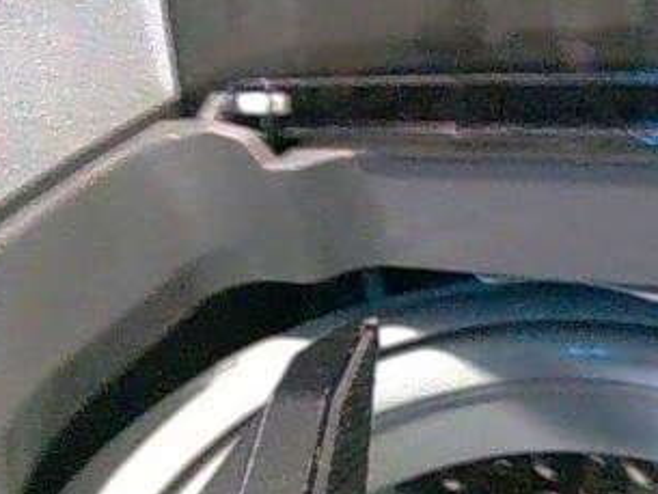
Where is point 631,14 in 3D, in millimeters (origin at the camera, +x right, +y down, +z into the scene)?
(135, -105, 375)

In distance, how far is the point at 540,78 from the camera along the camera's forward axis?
0.389 meters

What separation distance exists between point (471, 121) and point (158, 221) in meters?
0.162

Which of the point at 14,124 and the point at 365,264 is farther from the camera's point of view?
the point at 14,124

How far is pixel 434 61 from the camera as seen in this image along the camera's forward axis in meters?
0.432

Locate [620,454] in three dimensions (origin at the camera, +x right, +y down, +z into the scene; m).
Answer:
(0.167, 0.119, 0.484)

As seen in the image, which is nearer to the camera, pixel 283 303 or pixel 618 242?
pixel 618 242

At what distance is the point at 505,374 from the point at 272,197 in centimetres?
16.9

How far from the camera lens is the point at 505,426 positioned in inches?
19.99

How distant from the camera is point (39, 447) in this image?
1.254ft

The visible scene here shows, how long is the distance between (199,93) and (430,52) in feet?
0.436

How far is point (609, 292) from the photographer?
1.520 ft

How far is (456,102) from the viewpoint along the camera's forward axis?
0.413 metres

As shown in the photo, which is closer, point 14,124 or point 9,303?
point 9,303

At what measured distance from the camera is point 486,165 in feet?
1.345

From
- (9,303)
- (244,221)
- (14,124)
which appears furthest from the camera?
(14,124)

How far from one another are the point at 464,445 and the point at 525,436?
0.036 m

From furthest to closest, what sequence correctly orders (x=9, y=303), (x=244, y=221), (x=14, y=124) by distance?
(x=14, y=124) → (x=244, y=221) → (x=9, y=303)

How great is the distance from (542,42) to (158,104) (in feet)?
0.682

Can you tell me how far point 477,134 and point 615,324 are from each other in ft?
0.462

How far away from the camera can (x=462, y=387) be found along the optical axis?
505mm

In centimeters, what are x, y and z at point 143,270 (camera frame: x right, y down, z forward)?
(-8.8, 1.1, 44.1)

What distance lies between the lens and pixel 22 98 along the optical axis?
59.6cm
